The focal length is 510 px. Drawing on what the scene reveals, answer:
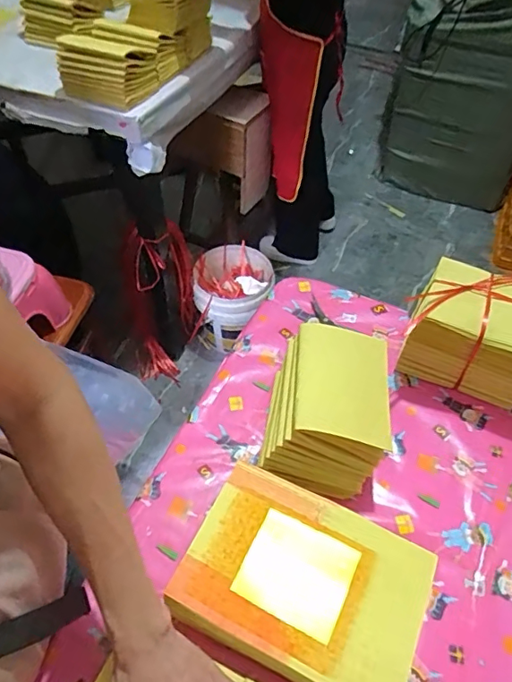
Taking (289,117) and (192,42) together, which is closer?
(192,42)

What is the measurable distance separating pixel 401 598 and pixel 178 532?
24.9 cm

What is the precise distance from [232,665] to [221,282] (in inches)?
49.66

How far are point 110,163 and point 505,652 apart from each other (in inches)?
72.22

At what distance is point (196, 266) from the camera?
1.560 meters

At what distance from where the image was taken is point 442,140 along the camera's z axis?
77.88 inches

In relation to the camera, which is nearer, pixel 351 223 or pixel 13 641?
pixel 13 641

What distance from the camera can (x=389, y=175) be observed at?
2.252 meters

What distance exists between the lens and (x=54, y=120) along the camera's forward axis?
3.655 feet

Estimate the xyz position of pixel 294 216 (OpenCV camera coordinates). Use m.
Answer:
(0.142, -0.465, 1.896)

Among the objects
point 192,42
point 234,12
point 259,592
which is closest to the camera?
point 259,592

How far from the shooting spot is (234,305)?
4.881ft

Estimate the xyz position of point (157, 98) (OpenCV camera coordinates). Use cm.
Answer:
(-22.1, -54.7, 114.6)

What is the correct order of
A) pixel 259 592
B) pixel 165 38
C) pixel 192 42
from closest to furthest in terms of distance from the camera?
pixel 259 592, pixel 165 38, pixel 192 42

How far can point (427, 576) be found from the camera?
0.498m

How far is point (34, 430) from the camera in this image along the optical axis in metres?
0.374

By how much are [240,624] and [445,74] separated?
77.61 inches

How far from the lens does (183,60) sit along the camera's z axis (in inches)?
45.72

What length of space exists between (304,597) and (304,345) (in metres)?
0.280

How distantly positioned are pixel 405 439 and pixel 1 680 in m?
0.493

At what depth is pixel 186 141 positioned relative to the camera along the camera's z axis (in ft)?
4.936

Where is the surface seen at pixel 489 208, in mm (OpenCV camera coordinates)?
(950, -542, 2074)

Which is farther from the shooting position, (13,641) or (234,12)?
(234,12)
